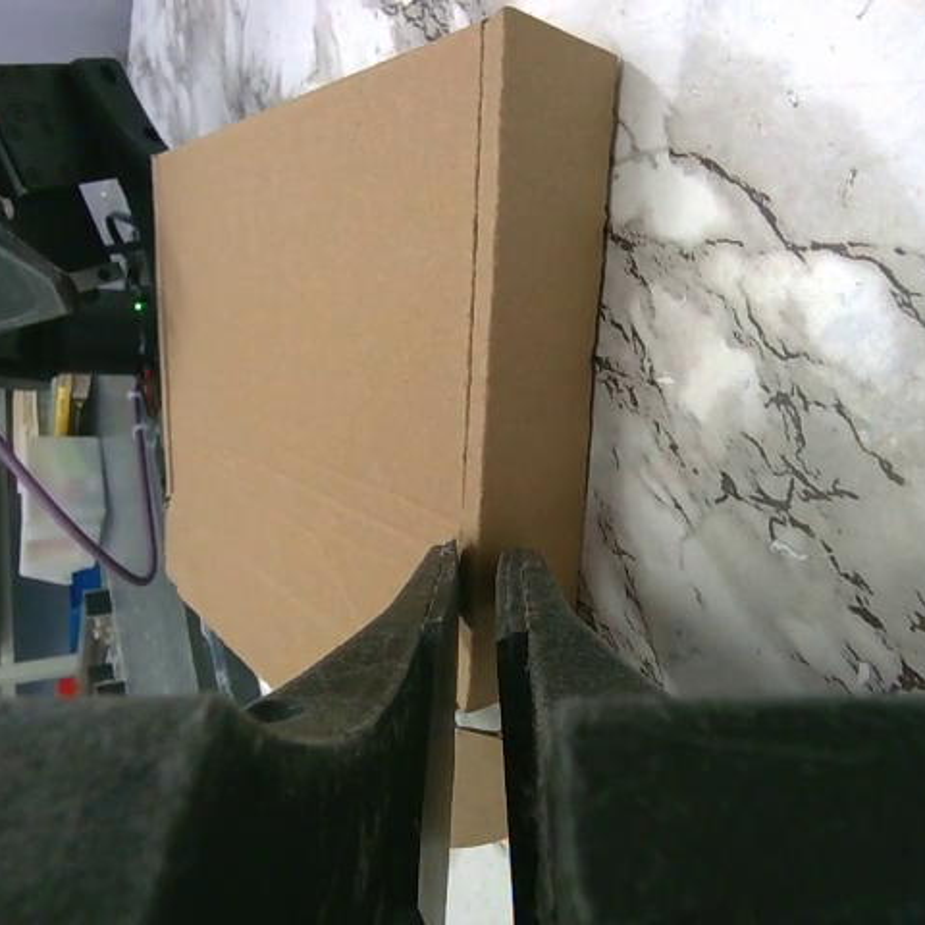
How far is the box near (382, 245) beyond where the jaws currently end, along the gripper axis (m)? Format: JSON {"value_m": 0.059}
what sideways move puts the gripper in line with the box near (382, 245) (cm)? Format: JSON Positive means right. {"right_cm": -2.2}
